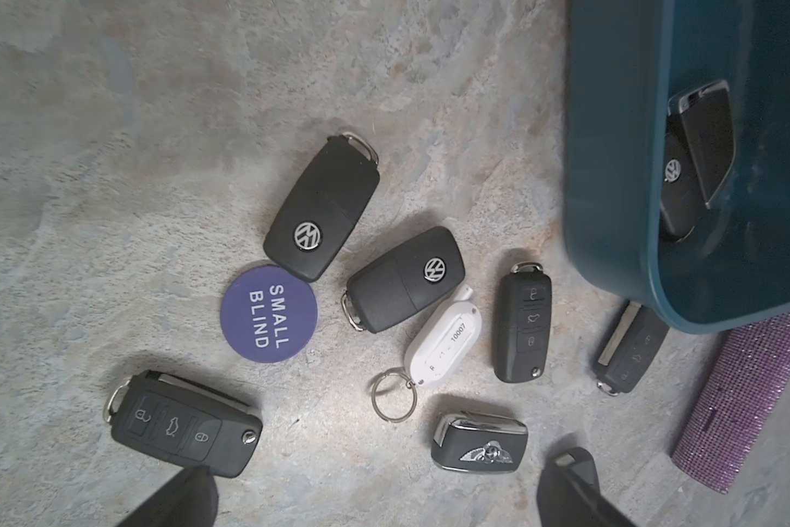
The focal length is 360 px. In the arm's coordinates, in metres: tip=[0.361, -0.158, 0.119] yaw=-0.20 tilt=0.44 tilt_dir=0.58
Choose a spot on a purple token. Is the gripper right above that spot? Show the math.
Purple token: pixel (268, 311)
Spot straight below the gripper: (316, 339)
Gap right in the image ~ -0.024 m
Gap up in the image ~ 0.017 m
Image right, in the arm's axes = (cos(yaw), sin(yaw)) = (cos(-0.20), sin(-0.20)) = (0.980, -0.199)
Image up, in the arm's axes = (-sin(yaw), cos(yaw)) = (0.199, 0.980)
Move = gap right * image right + gap up * image up = -0.024 * (0.980, -0.199) + 0.017 * (0.199, 0.980) = (-0.020, 0.021) m
Target = tip + move = (0.361, -0.158) + (-0.020, 0.021) = (0.341, -0.137) m
Distance to move = sqrt((-0.020)**2 + 0.021**2) = 0.029 m
Lined up (within 0.02 m)? 0.029 >= 0.02, so no
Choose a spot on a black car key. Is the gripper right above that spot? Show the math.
Black car key: pixel (329, 195)
Spot straight below the gripper: (316, 339)
Gap right in the image ~ 0.005 m
Gap up in the image ~ 0.069 m
Image right, in the arm's axes = (cos(yaw), sin(yaw)) = (cos(-0.20), sin(-0.20)) = (0.980, -0.199)
Image up, in the arm's axes = (-sin(yaw), cos(yaw)) = (0.199, 0.980)
Move = gap right * image right + gap up * image up = 0.005 * (0.980, -0.199) + 0.069 * (0.199, 0.980) = (0.019, 0.067) m
Target = tip + move = (0.361, -0.158) + (0.019, 0.067) = (0.380, -0.091) m
Distance to move = sqrt(0.019**2 + 0.067**2) = 0.070 m
Lined up (within 0.02 m)? 0.070 >= 0.02, so no
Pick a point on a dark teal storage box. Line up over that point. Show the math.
Dark teal storage box: pixel (776, 12)
Spot straight below the gripper: (316, 339)
Gap right in the image ~ 0.289 m
Gap up in the image ~ 0.176 m
Image right, in the arm's axes = (cos(yaw), sin(yaw)) = (cos(-0.20), sin(-0.20)) = (0.980, -0.199)
Image up, in the arm's axes = (-sin(yaw), cos(yaw)) = (0.199, 0.980)
Move = gap right * image right + gap up * image up = 0.289 * (0.980, -0.199) + 0.176 * (0.199, 0.980) = (0.318, 0.115) m
Target = tip + move = (0.361, -0.158) + (0.318, 0.115) = (0.679, -0.043) m
Distance to move = sqrt(0.318**2 + 0.115**2) = 0.338 m
Lined up to begin with (within 0.02 m)? 0.338 >= 0.02, so no
